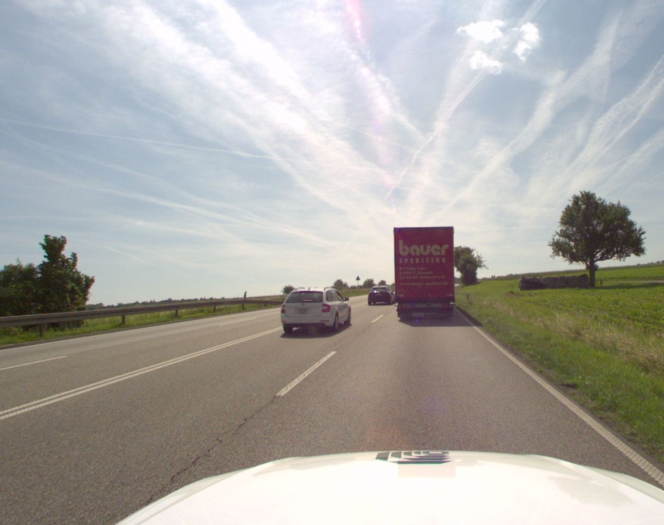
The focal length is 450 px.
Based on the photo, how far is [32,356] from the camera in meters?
12.3

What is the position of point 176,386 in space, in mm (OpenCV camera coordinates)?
(-2342, 1927, 7465)

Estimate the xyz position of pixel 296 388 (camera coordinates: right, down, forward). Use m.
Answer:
(-0.46, 1.86, 6.76)

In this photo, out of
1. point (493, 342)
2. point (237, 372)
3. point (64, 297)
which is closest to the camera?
point (237, 372)

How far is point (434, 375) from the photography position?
7107 millimetres

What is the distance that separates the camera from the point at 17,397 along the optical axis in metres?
7.28

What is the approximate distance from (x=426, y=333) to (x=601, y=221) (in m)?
43.0

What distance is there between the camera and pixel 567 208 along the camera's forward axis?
2107 inches

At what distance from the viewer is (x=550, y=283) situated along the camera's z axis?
53169mm

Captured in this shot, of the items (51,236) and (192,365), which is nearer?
(192,365)

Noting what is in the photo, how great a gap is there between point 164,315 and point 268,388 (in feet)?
69.1

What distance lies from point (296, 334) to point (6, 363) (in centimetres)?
678

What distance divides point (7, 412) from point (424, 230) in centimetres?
1479

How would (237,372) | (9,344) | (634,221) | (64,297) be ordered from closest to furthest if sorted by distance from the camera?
(237,372), (9,344), (64,297), (634,221)

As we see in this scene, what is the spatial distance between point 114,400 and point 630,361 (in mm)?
8219

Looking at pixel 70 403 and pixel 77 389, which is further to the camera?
pixel 77 389

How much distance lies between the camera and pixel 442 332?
529 inches

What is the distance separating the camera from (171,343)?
44.5 ft

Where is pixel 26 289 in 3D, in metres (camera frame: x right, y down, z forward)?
(-11.44, 1.09, 19.49)

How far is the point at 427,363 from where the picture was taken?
8.19 metres

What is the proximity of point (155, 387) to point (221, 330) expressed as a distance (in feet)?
32.7

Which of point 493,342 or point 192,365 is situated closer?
point 192,365

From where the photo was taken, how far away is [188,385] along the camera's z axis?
24.5 ft
